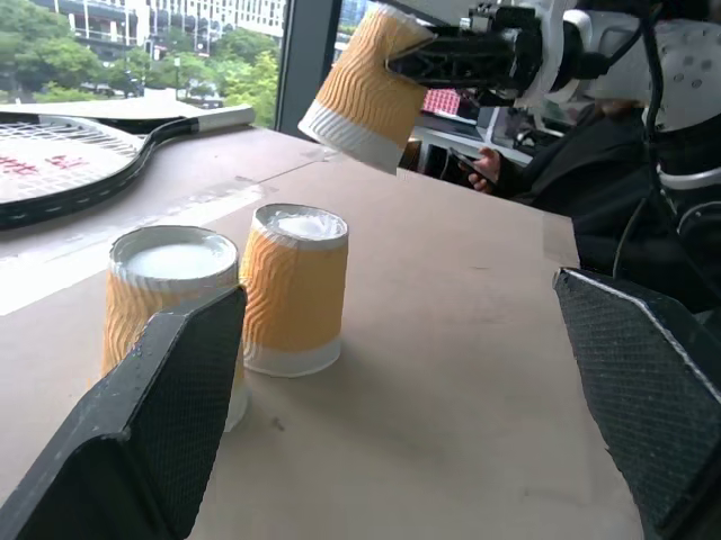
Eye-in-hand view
> Which object has the greater depth, the point at (x=451, y=65) or the point at (x=292, y=468)?
A) the point at (x=292, y=468)
B) the point at (x=451, y=65)
B
> Which is the more distant of the point at (x=19, y=327) and the point at (x=421, y=311)?
A) the point at (x=421, y=311)
B) the point at (x=19, y=327)
A
> How far back from the lens is the point at (x=27, y=197)?
A) 0.352m
B) 0.225m
C) 0.550m
A
> Estimate the distance from the camera to the point at (x=232, y=177).
A) 1.061m
B) 0.533m
B
> Work out how far the point at (x=55, y=358) is from the camera's viewpoint.
A) 0.232m
B) 0.121m
C) 0.446m
A
> If I drew a straight line from the point at (x=19, y=327) to the point at (x=421, y=311), how long would it be?
A) 0.530m
B) 0.262m
C) 0.373m
D) 0.185m
B
> Calculate the distance from the point at (x=451, y=65) to the point at (x=27, y=197).
A) 0.200m
B) 0.339m
B
